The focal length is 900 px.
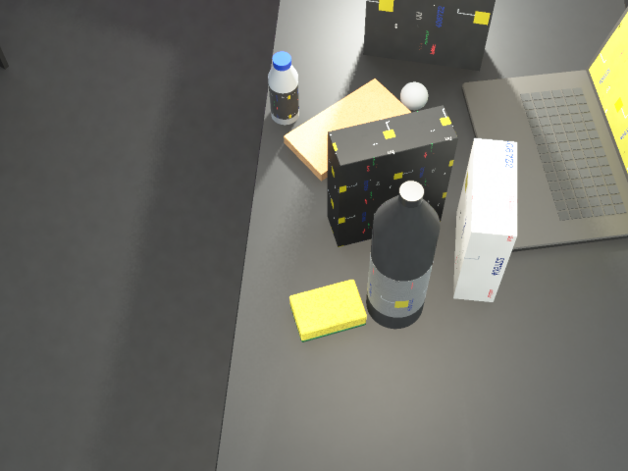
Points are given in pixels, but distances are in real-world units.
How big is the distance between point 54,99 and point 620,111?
1.481 metres

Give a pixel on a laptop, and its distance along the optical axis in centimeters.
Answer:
[601,136], 152.0 centimeters

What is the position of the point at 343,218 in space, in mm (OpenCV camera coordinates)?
(45, -26, 1355)

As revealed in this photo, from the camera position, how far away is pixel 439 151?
50.07 inches

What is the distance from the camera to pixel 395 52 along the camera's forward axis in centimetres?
161.1

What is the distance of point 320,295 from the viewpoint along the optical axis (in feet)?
4.424

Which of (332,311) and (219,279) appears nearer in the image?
(332,311)

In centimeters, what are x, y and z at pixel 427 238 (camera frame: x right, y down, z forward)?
(14.6, 0.4, 115.2)

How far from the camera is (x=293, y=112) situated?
153.3 cm

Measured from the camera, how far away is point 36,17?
251.0 cm

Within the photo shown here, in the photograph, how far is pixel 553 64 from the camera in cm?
161.9

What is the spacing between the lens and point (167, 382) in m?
1.958

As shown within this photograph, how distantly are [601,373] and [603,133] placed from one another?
437mm

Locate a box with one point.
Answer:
[386, 165]

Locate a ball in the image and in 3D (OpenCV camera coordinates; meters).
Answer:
(414, 95), at (0.172, -0.239, 1.529)

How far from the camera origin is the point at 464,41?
155.5cm

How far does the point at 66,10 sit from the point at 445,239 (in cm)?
154.9

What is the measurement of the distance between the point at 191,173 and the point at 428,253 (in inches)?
45.98

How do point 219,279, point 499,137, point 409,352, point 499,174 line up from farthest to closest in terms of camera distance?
point 219,279
point 499,137
point 409,352
point 499,174
